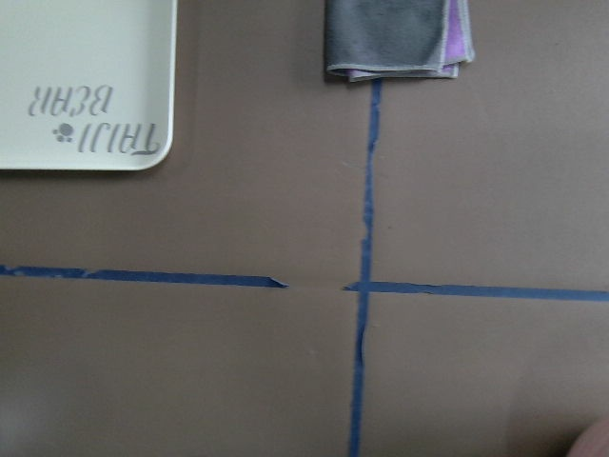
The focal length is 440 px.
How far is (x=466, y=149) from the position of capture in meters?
0.425

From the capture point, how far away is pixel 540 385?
41.6cm

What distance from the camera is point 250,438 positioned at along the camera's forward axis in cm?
41.7

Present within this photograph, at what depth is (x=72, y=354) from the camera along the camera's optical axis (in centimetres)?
41.9

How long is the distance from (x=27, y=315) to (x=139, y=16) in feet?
1.012

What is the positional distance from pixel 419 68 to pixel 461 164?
0.099 meters

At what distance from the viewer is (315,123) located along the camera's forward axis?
42.7 cm

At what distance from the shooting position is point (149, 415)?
1.370 feet

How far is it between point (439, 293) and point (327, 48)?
0.255 m

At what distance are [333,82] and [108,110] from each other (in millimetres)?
220

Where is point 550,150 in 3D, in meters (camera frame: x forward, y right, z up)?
(0.425, 0.237, 0.074)

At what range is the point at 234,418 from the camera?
1.369 ft

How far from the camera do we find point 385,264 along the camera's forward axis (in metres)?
0.422

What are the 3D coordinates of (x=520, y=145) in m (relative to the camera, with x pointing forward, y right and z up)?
(0.425, 0.208, 0.079)

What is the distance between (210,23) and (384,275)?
29.9 centimetres

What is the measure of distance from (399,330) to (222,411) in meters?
0.185

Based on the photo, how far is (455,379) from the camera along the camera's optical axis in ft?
1.371

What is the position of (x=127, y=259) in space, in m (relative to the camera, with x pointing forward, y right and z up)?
(0.422, -0.171, -0.031)
